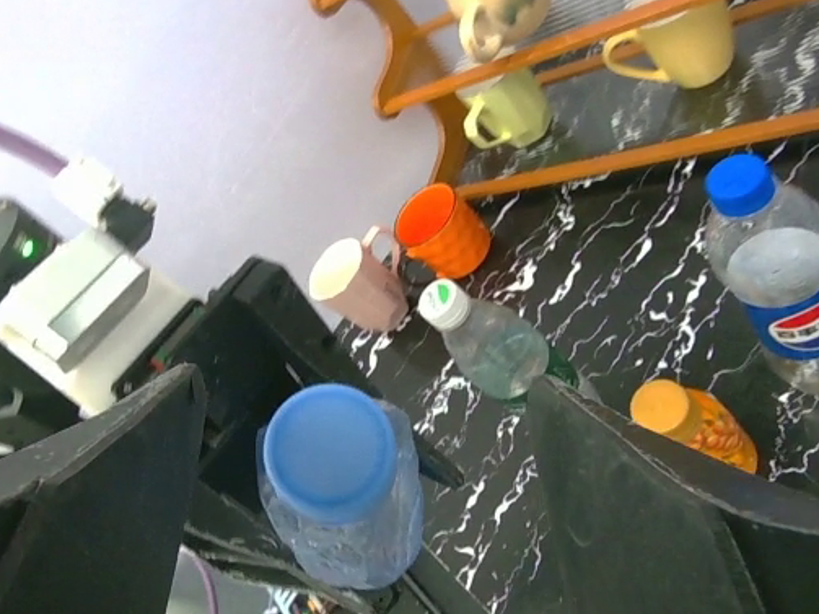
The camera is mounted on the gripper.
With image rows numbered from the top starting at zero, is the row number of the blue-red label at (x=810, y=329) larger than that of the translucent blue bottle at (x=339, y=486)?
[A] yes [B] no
B
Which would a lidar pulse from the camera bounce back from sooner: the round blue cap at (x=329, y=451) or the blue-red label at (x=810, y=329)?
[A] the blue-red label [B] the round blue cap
B
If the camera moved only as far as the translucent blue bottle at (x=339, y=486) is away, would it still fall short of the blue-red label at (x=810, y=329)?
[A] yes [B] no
A
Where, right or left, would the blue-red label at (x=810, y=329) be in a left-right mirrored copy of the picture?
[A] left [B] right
A
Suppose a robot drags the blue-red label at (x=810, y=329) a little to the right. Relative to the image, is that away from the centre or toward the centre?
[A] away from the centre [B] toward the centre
A
